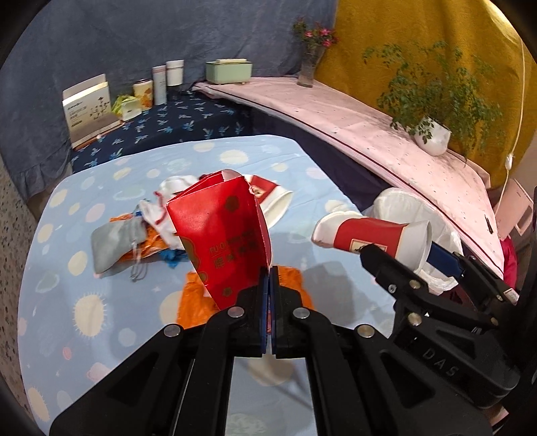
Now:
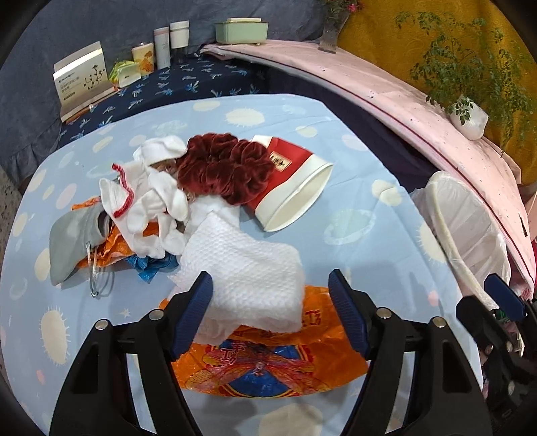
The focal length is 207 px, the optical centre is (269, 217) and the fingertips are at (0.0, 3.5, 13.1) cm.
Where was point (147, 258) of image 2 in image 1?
[175, 250]
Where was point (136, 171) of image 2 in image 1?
[166, 197]
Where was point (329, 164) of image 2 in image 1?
[288, 191]
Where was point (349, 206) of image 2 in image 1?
[307, 219]
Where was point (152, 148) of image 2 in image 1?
[176, 182]
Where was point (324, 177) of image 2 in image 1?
[286, 200]
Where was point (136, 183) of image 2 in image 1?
[167, 204]
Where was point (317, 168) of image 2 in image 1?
[279, 195]
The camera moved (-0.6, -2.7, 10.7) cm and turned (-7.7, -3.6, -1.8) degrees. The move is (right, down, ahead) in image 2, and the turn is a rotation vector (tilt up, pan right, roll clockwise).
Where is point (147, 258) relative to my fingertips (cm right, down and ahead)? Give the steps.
Match in image 1: (175, 250)
Lens distortion: too large to triangulate
Estimated depth ≈ 14.3 cm
Right of the camera ≈ -9.8 cm
Down from the camera ≈ 3.3 cm
From the fingertips = (right, down, depth) - fingertips = (-9.8, 3.3, 14.3) - (0.0, 3.5, 13.1) = (-9.8, -0.2, 1.2) cm
Between the fingers? no
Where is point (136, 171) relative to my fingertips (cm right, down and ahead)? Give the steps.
Match in image 1: (166, 197)
Lens distortion: too large to triangulate
Estimated depth ≈ 14.3 cm
Right of the camera ≈ -11.1 cm
Down from the camera ≈ -3.8 cm
From the fingertips = (right, down, depth) - fingertips = (-11.1, -3.8, 14.3) - (0.0, 3.5, 13.1) = (-11.1, -7.3, 1.2) cm
Between the fingers? no
